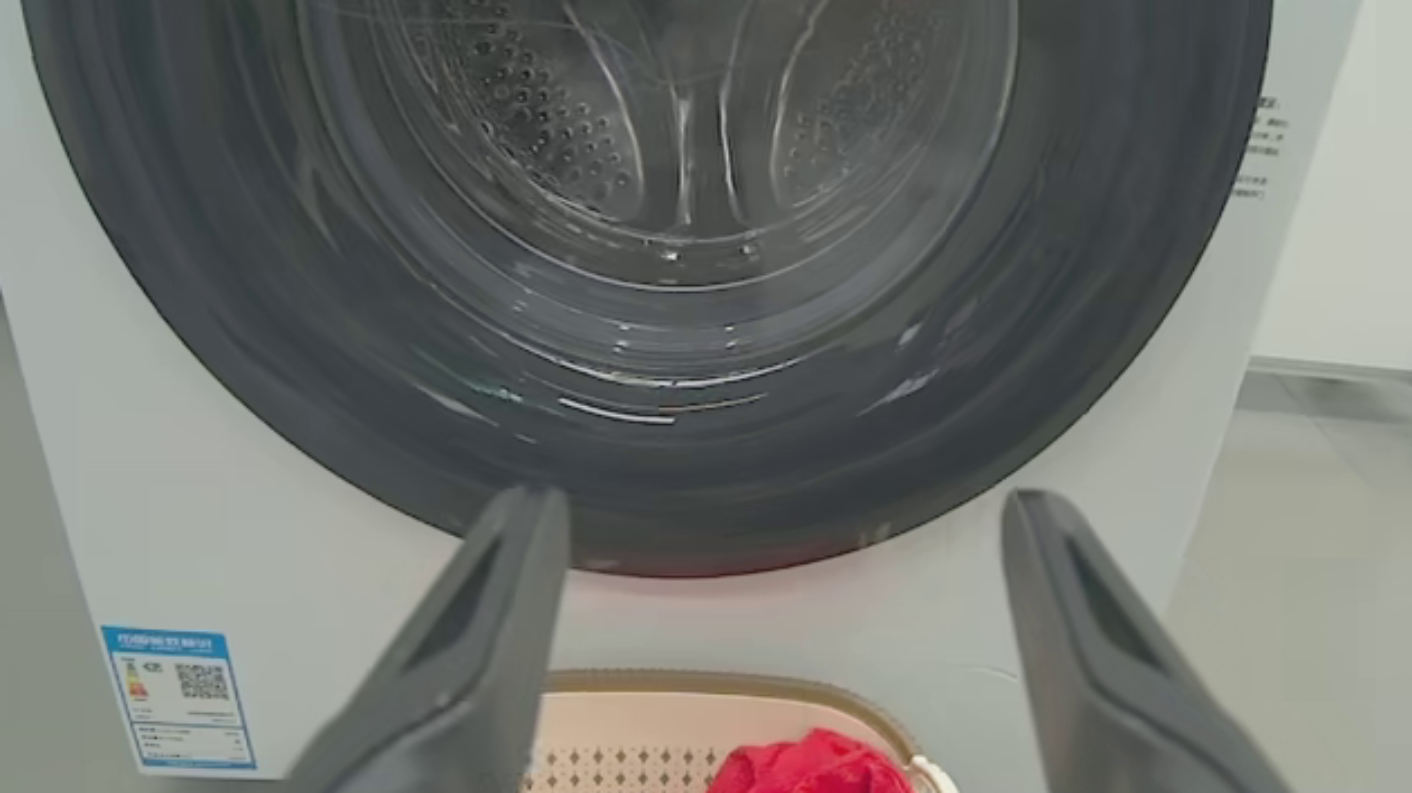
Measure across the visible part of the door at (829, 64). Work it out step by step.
True size: about 46.3 cm
Opposite edges: (39, 64), (1262, 64)
Size in pixels = 1262 - 39 = 1223 px
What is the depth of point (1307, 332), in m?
1.16
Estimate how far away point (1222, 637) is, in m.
0.85
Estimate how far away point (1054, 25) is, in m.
0.42
